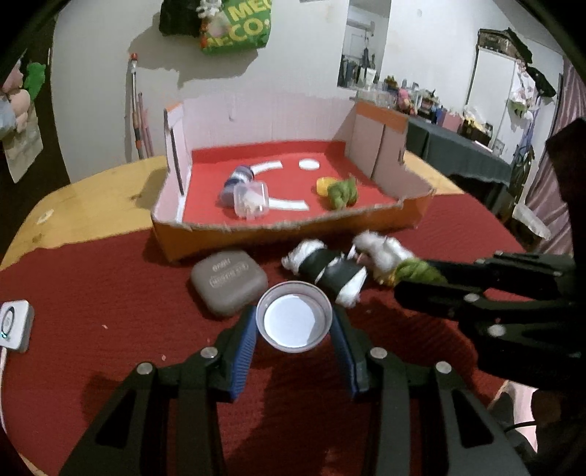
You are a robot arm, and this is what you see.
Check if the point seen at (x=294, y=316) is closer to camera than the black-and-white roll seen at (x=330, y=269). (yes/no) yes
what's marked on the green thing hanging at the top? large light-coloured letters
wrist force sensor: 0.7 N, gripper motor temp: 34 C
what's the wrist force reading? The wrist force reads 0.7 N.
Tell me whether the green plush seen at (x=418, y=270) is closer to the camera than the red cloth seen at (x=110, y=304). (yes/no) yes
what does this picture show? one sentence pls A table with a dark red cover holds an open red-bottomed box with small items in it, with black equipment in the foreground.
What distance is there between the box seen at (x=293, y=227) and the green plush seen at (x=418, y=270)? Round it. 9 centimetres
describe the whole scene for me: A wooden table with a dark red covering has an open box on it, with a few small objects inside and more lying in front. Black legs with a round white disc and a black cylindrical device are in the foreground. Behind are white walls and a dark-covered surface cluttered with small items.
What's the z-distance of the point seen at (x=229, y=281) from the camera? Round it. 15 centimetres
